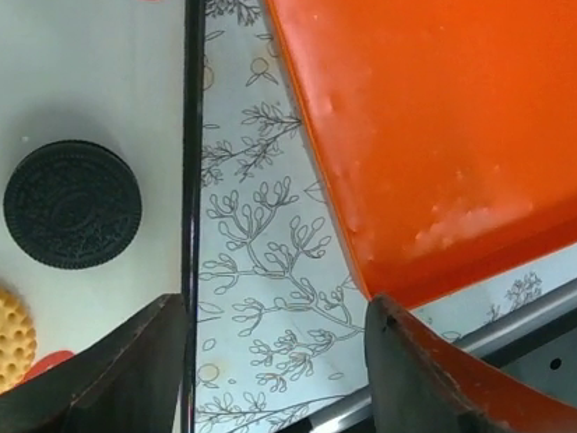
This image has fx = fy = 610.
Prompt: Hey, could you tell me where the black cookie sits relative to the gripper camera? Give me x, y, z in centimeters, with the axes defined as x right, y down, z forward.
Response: (-7.1, -1.3, 20.8)

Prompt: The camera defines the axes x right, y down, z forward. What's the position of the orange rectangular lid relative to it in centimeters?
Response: (11.7, -7.5, 24.3)

